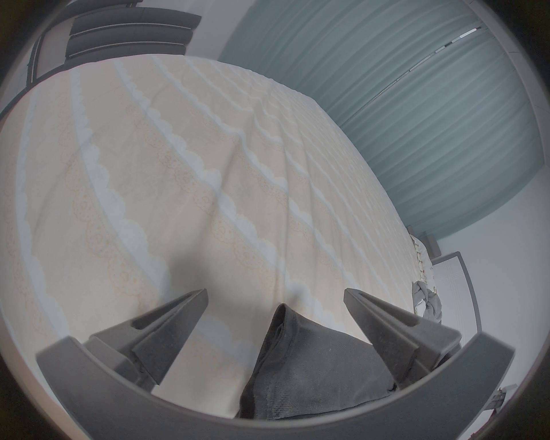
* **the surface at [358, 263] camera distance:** 23 cm
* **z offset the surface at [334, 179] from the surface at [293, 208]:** 13 cm
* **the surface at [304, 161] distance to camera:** 26 cm
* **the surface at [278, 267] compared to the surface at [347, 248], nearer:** The surface at [278, 267]
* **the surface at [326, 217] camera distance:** 22 cm
